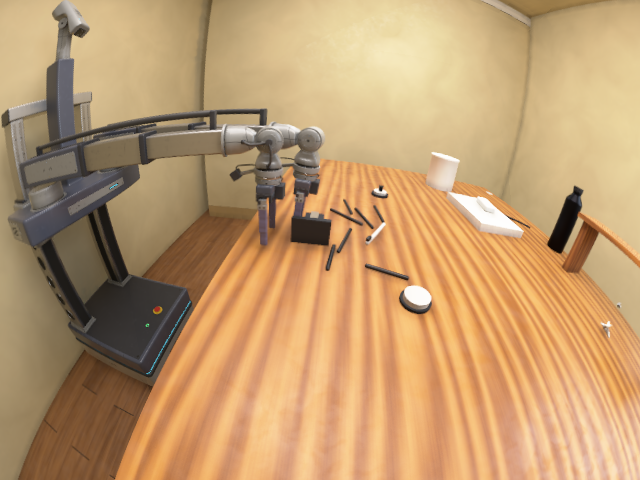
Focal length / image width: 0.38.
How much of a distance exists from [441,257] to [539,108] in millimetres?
2097

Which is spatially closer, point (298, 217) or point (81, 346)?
point (298, 217)

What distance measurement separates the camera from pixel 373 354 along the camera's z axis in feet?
1.19

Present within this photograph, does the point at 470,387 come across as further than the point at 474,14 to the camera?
No

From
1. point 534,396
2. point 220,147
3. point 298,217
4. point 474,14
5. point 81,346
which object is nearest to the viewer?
point 534,396

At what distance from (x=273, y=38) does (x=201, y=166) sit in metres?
1.39

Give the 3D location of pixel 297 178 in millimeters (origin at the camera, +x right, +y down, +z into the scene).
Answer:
(-56, -154, 598)

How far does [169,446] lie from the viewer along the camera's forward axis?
0.617ft

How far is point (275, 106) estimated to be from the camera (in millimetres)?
1786

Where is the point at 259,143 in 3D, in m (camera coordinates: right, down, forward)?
(-0.128, -0.203, 0.479)

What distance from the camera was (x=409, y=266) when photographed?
58.9cm

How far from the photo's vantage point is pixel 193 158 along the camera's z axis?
1988 millimetres

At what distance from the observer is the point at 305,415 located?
266mm

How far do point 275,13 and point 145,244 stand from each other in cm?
207.8

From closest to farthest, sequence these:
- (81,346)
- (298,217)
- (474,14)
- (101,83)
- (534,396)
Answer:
(534,396) → (298,217) → (101,83) → (81,346) → (474,14)

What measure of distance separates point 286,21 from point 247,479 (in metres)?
2.37

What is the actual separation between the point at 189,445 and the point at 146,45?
1954 millimetres

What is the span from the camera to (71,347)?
732 mm

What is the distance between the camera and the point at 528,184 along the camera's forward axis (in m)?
1.59

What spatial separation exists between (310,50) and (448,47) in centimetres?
115.5

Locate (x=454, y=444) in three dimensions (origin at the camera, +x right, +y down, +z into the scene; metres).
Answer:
(0.186, 0.283, 0.218)

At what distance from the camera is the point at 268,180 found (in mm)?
536

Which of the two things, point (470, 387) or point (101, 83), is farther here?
point (101, 83)
